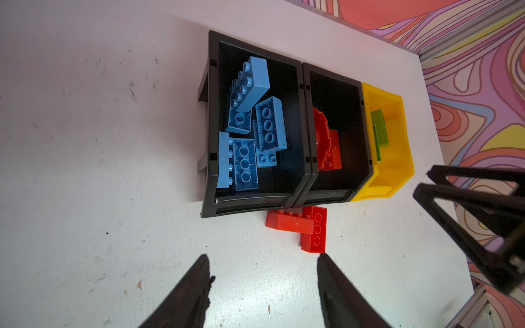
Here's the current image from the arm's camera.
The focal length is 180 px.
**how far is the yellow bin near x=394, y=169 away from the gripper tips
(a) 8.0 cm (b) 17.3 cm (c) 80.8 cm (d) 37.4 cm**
(d)

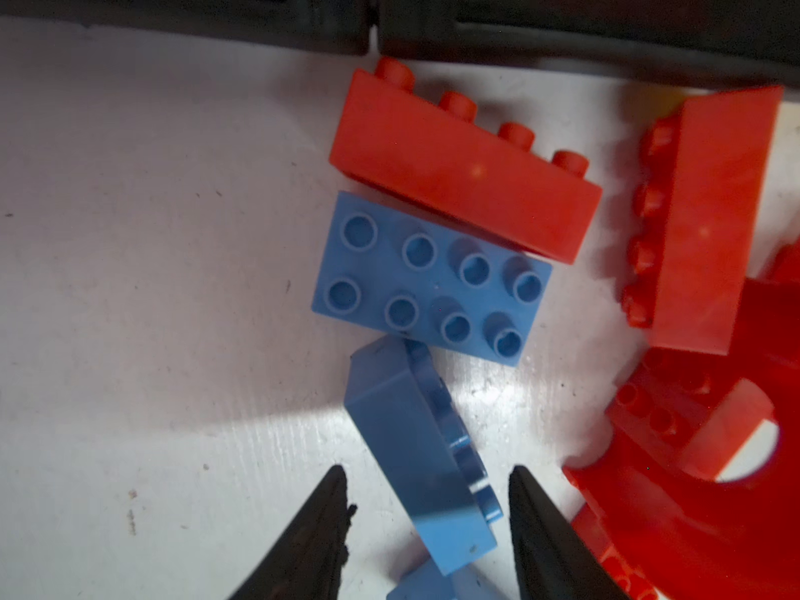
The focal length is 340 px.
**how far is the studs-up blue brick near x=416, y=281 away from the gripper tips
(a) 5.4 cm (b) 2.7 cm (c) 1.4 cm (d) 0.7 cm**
(a)

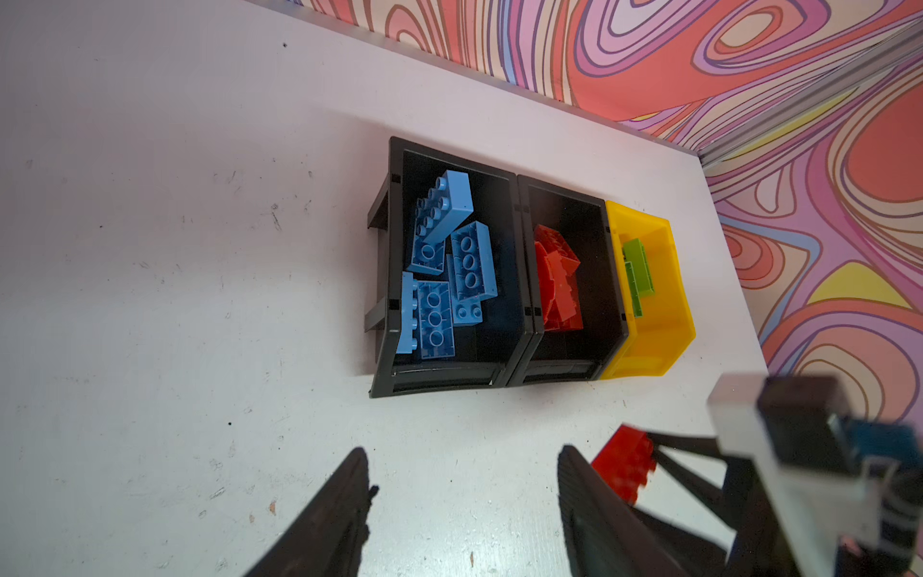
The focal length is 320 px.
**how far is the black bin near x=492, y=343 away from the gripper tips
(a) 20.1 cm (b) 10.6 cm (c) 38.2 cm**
(a)

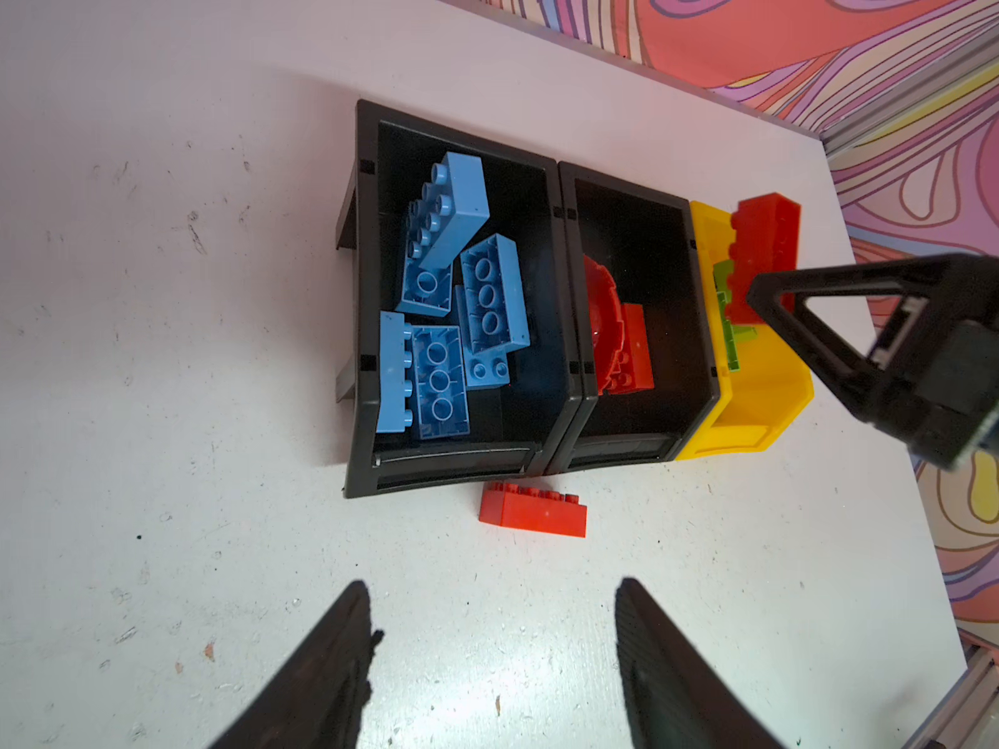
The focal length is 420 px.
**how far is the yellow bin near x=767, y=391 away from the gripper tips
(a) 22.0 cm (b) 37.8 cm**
(b)

